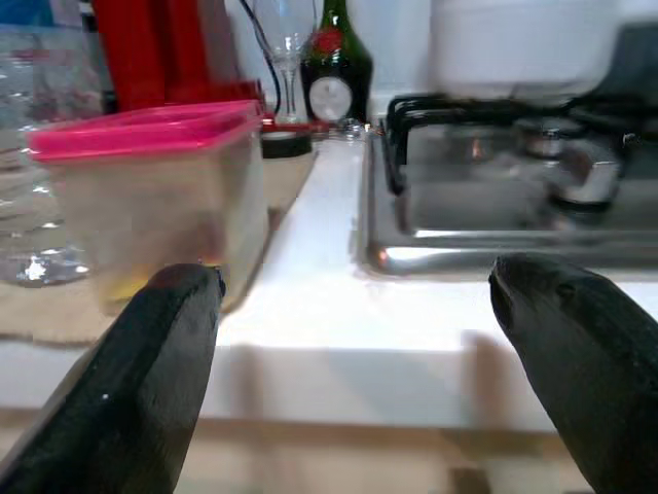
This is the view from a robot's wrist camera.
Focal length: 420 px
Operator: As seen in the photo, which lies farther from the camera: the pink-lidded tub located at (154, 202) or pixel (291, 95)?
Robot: Pixel (291, 95)
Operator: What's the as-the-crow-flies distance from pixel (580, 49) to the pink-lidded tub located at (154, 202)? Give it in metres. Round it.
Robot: 0.44m
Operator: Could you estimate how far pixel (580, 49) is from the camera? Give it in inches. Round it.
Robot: 16in
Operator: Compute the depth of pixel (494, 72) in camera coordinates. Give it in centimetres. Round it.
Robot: 44cm
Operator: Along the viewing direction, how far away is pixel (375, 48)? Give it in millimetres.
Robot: 601mm
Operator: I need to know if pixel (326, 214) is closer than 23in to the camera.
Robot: Yep
